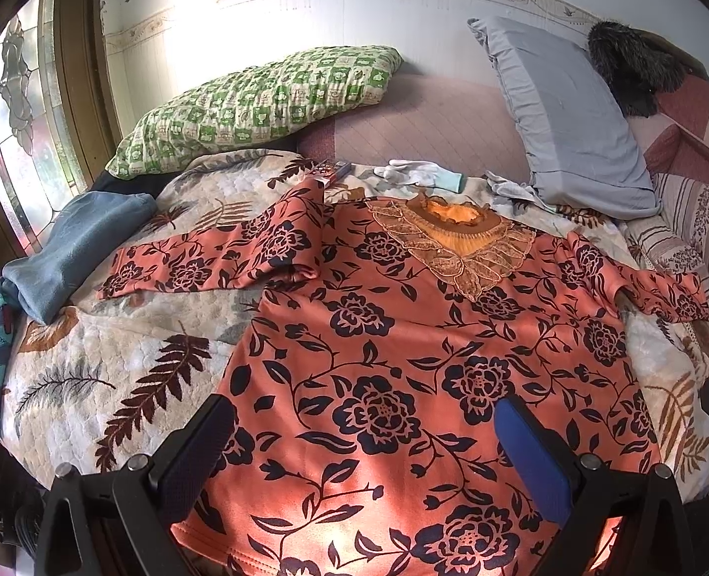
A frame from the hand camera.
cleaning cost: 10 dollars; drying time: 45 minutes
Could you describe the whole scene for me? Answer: A long-sleeved orange garment with dark flowers is spread out on a blanket printed with leaves. Pillows and cushions are propped up behind it, and a folded blue cloth lies to the left. Two dark gripper fingers reach in from the bottom of the view.
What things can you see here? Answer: Floral garment, leaf-print blanket, pillows, blue cloth, gripper fingers
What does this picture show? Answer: It shows an orange top with a dark floral pattern laid out on a leaf-print blanket, with pillows behind it and a gripper in front.
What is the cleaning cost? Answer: The cleaning cost is 10 dollars.
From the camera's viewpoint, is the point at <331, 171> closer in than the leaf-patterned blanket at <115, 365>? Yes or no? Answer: No.
